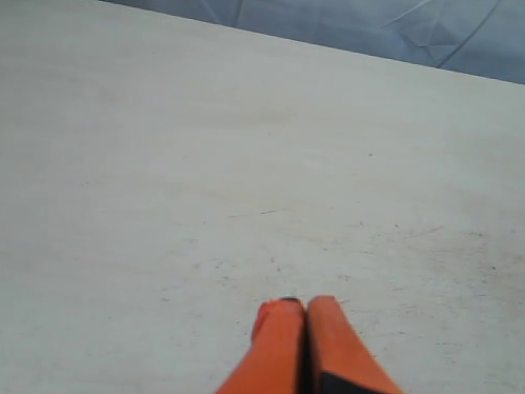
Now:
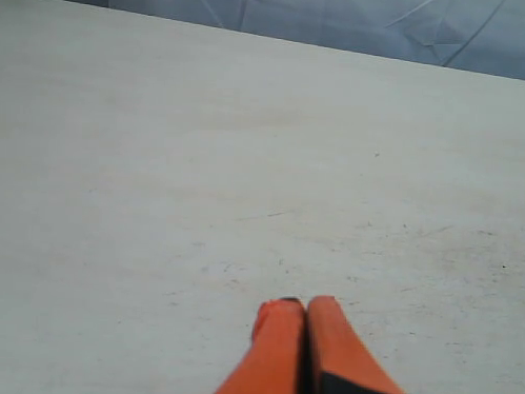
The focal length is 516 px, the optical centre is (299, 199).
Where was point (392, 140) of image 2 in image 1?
[386, 140]
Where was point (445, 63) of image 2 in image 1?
[439, 65]
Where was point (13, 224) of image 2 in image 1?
[4, 218]
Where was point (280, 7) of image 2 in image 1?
[276, 5]
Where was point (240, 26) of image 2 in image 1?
[236, 23]
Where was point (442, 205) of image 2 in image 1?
[434, 206]
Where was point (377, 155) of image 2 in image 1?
[370, 155]
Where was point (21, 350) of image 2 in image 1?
[11, 344]
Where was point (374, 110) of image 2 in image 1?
[368, 109]
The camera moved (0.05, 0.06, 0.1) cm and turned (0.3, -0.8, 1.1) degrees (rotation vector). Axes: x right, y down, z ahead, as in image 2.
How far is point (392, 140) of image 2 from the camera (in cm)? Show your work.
Same point in image 1: (386, 140)
Lens distortion: small
Corrected for the turn = (386, 140) rotated by (-0.3, 0.8, -1.1) degrees = (392, 141)
Parallax in y = 141 - 140 = 1 px, too small to triangulate
Estimated depth ≈ 49.6 cm
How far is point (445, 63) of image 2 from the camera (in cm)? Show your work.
Same point in image 1: (439, 65)
Lens distortion: small
Corrected for the turn = (439, 65) rotated by (-0.3, 0.8, -1.1) degrees = (444, 65)
Parallax in y = 65 - 63 = 2 px, too small to triangulate
Estimated depth ≈ 72.2 cm
